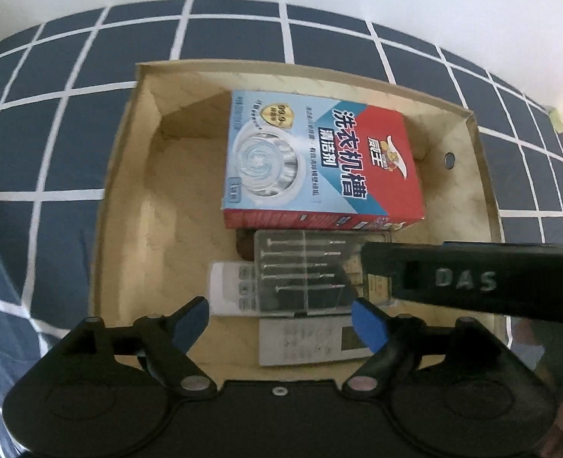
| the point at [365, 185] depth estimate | 207 mm |
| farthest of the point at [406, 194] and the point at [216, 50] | The point at [216, 50] |
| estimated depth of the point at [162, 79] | 188 mm |
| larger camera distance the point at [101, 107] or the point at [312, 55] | The point at [312, 55] |
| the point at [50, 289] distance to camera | 209 mm |
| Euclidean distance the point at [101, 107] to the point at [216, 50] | 157 mm |
